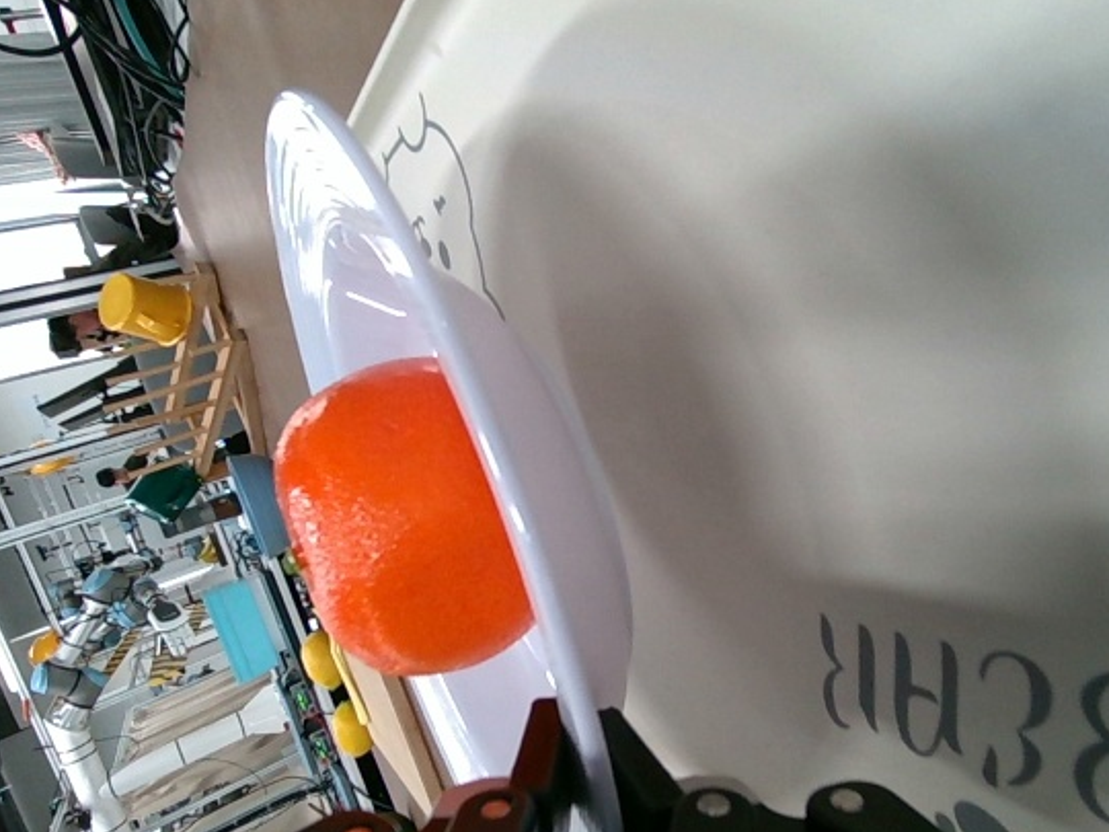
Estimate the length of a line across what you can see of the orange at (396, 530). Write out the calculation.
True size ≈ 6.5 cm
Opposite edges: (343, 379), (445, 670)
Size in pixels = √((445 − 343)² + (670 − 379)²) = 308 px
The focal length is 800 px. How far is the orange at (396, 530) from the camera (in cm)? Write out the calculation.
Distance = focal length × true size ÷ size in pixels = 800 × 6.5 ÷ 308 = 16.9 cm
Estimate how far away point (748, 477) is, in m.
0.186
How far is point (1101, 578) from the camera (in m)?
0.120
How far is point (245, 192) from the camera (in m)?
0.630
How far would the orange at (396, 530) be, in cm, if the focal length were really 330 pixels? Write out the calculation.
Distance = focal length × true size ÷ size in pixels = 330 × 6.5 ÷ 308 = 7.0 cm
